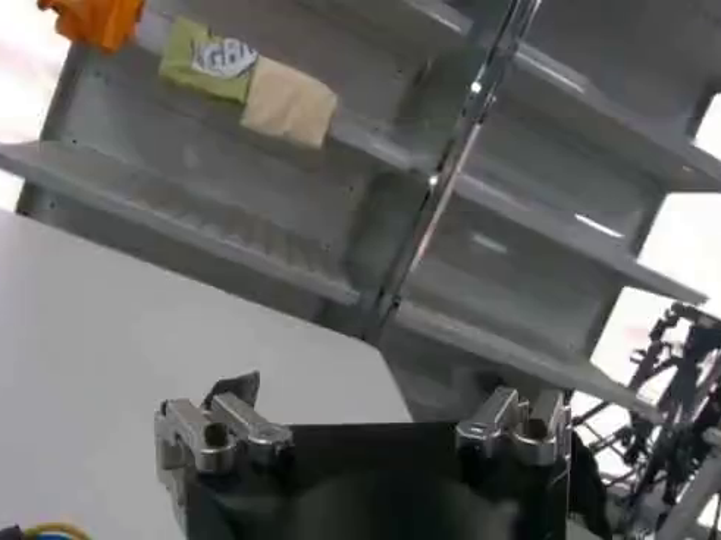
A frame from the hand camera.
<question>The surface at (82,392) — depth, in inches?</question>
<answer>The surface at (82,392) sits about 12.8 in away.</answer>
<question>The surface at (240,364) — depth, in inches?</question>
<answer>The surface at (240,364) sits about 18.4 in away.</answer>
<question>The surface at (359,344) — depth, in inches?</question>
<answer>The surface at (359,344) sits about 26.7 in away.</answer>
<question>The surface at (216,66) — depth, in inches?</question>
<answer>The surface at (216,66) sits about 41.1 in away.</answer>
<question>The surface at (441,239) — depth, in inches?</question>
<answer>The surface at (441,239) sits about 62.4 in away.</answer>
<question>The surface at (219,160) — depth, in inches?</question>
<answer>The surface at (219,160) sits about 57.3 in away.</answer>
